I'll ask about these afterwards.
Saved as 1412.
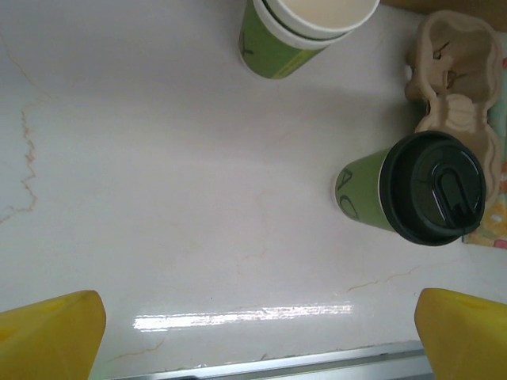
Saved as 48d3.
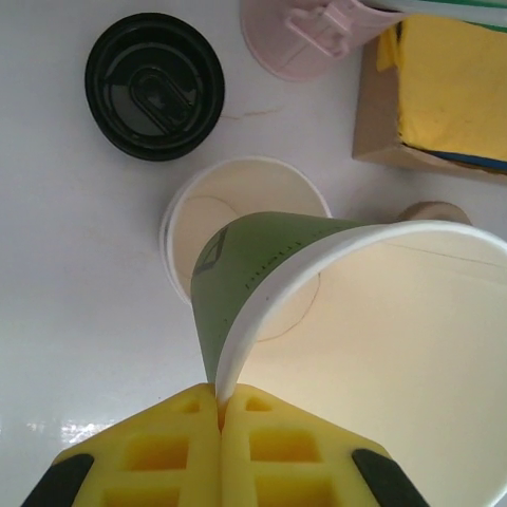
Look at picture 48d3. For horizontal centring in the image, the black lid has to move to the right.
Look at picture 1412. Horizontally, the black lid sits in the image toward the right.
